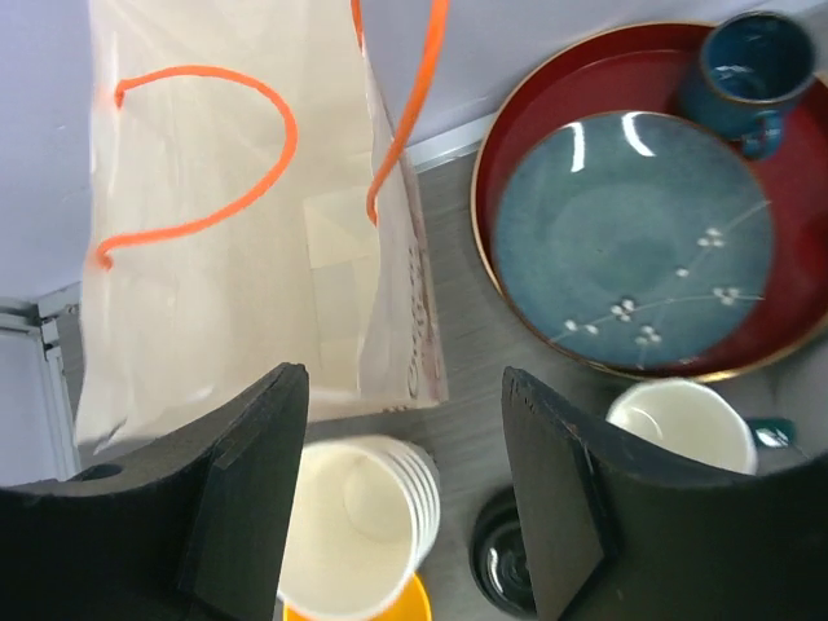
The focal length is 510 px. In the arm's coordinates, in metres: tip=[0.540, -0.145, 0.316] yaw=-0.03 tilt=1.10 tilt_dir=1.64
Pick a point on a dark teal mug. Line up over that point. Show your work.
Dark teal mug: pixel (752, 74)
Where the gripper would land: (475, 407)
Gap right in the image ≈ 0.235 m
Gap up in the image ≈ 0.261 m
Image right, in the arm's axes = (cos(yaw), sin(yaw)) = (cos(-0.03), sin(-0.03)) = (1.000, -0.030)
Image up, in the arm's axes = (-sin(yaw), cos(yaw)) = (0.030, 1.000)
Move = gap right * image right + gap up * image up = 0.235 * (1.000, -0.030) + 0.261 * (0.030, 1.000) = (0.243, 0.254) m
Target = tip + move = (0.540, -0.145) + (0.243, 0.254) = (0.783, 0.109) m
Distance to move = sqrt(0.243^2 + 0.254^2) = 0.352 m
Lined up before the move (within 0.02 m)? 0.352 >= 0.02, so no
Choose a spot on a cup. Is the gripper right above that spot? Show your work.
Cup: pixel (677, 414)
Where the gripper would land: (475, 407)
Gap right in the image ≈ 0.128 m
Gap up in the image ≈ -0.010 m
Image right, in the arm's axes = (cos(yaw), sin(yaw)) = (cos(-0.03), sin(-0.03)) = (1.000, -0.030)
Image up, in the arm's axes = (-sin(yaw), cos(yaw)) = (0.030, 1.000)
Move = gap right * image right + gap up * image up = 0.128 * (1.000, -0.030) + (-0.010) * (0.030, 1.000) = (0.128, -0.014) m
Target = tip + move = (0.540, -0.145) + (0.128, -0.014) = (0.668, -0.159) m
Distance to move = sqrt(0.128^2 + (-0.014)^2) = 0.129 m
Lined up (within 0.02 m)? 0.129 >= 0.02, so no
